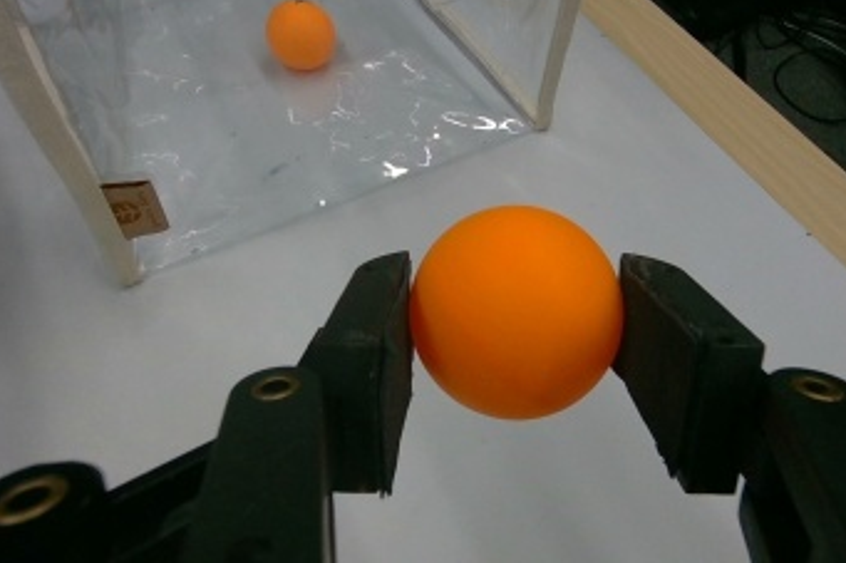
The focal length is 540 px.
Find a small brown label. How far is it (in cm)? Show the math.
Pixel: (135, 207)
Edges: (114, 215), (158, 197)
Apparent size = √((158 − 114)² + (215 − 197)²) = 48 px
Actual size ≈ 1.9 cm
Depth = focal length × actual size ÷ apparent size = 540 × 1.9 ÷ 48 = 21.4 cm
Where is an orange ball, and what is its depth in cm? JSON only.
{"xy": [514, 311], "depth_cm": 8.0}
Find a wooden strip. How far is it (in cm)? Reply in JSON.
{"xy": [790, 155], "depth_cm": 38.7}
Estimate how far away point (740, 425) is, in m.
0.071
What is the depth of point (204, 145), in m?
0.299
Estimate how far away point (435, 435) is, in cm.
23.5
